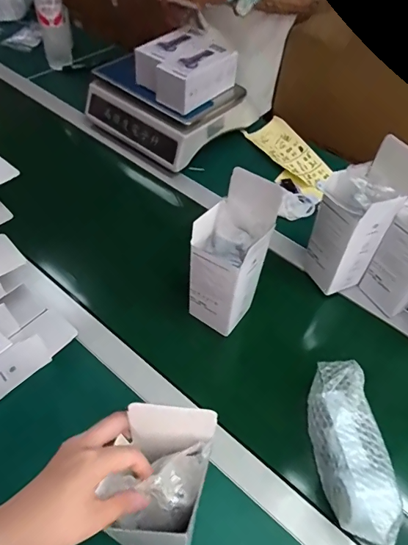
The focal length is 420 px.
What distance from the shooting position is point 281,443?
0.777m

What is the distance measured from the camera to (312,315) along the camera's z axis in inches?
30.45

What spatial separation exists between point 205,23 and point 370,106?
0.488 meters

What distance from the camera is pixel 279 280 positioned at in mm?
785

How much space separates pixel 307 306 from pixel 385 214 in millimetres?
254

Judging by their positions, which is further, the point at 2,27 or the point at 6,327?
the point at 2,27

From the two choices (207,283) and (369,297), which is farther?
(369,297)

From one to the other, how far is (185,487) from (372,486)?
23.3cm

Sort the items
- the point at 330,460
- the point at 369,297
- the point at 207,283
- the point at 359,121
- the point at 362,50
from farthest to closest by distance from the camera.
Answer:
the point at 359,121
the point at 362,50
the point at 369,297
the point at 207,283
the point at 330,460

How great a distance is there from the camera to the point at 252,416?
80.7cm

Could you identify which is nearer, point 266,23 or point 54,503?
point 54,503

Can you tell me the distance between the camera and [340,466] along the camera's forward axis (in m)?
0.485

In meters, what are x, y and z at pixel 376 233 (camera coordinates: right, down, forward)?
(0.251, -0.056, 0.605)

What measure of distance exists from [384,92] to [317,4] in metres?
0.371

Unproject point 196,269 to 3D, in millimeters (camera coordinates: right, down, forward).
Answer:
(-11, -4, 577)

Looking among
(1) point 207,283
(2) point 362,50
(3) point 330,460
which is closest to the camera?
(3) point 330,460

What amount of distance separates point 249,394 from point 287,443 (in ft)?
0.358

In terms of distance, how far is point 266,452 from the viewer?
78.2 centimetres

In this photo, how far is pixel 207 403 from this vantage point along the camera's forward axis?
0.829m

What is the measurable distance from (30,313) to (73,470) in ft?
1.220

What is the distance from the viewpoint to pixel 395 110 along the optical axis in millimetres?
1117

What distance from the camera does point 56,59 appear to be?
1.077m

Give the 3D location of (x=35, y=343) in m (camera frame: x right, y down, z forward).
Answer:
(-0.223, 0.094, 0.553)
